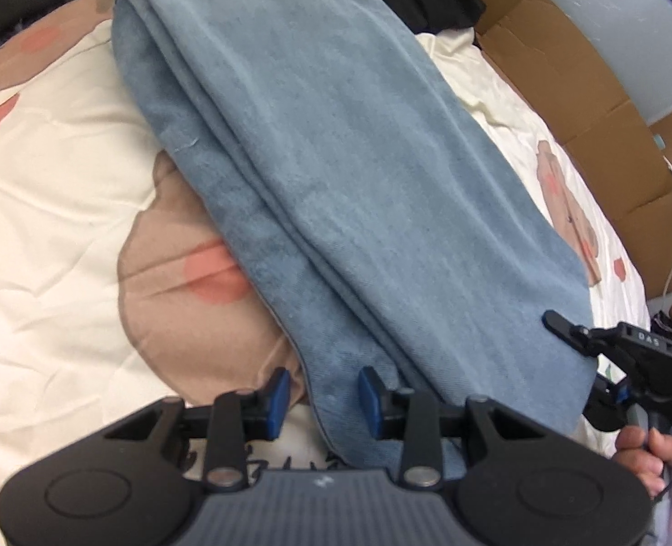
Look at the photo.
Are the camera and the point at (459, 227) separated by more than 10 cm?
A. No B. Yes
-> B.
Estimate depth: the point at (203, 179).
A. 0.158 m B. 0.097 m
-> A.
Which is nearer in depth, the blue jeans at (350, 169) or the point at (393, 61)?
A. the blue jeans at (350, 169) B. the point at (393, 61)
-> A.
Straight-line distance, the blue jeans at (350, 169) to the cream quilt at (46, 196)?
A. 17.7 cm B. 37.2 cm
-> A.
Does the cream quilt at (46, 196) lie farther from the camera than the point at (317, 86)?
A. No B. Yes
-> A.
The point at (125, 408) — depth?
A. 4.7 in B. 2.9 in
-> A.
